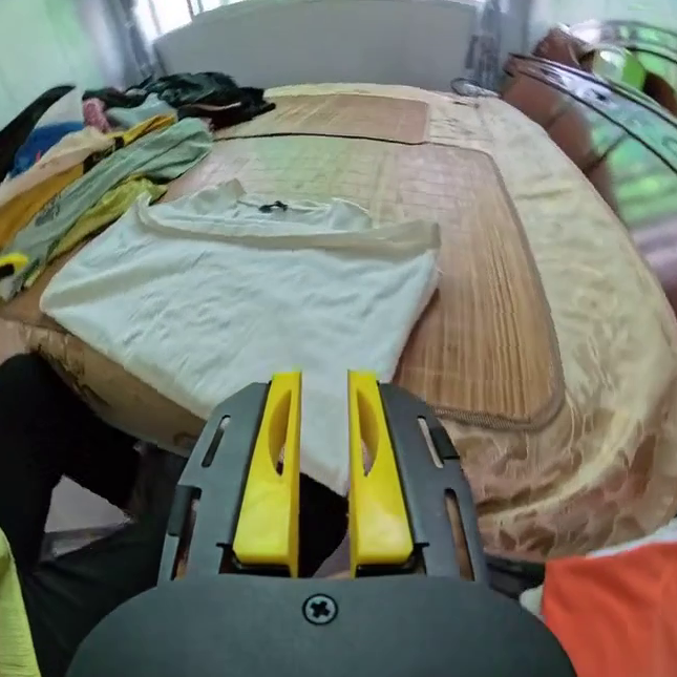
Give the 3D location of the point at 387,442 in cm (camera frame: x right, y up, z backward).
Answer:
(1.5, -3.0, -8.2)

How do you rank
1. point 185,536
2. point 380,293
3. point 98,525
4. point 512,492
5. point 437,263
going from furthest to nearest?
1. point 98,525
2. point 437,263
3. point 380,293
4. point 512,492
5. point 185,536

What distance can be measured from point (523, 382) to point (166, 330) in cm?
41.1

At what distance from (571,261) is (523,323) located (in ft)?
0.583

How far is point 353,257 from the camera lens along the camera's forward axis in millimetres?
378

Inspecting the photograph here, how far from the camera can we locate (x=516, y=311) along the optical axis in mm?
332

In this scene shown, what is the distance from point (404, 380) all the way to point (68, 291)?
21.92 inches

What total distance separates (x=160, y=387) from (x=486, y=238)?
49.9 centimetres

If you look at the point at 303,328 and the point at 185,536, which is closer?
the point at 185,536

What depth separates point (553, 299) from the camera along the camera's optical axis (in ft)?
1.113

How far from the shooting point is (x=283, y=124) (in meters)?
0.786

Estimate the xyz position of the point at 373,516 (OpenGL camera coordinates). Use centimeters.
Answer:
(0.9, -4.2, -6.1)

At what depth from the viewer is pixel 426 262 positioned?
0.357 meters

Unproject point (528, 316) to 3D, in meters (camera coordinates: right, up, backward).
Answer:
(0.236, 0.035, -0.326)

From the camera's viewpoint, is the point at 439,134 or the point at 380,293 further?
the point at 439,134

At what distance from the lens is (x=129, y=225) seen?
48.1 centimetres

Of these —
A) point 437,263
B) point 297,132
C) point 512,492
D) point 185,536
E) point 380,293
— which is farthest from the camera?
point 297,132

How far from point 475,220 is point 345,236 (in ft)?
0.778

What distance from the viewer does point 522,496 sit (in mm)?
237

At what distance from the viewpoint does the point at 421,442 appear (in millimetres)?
82

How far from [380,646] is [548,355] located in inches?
13.82

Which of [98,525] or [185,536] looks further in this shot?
[98,525]

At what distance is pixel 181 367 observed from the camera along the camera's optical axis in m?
0.290
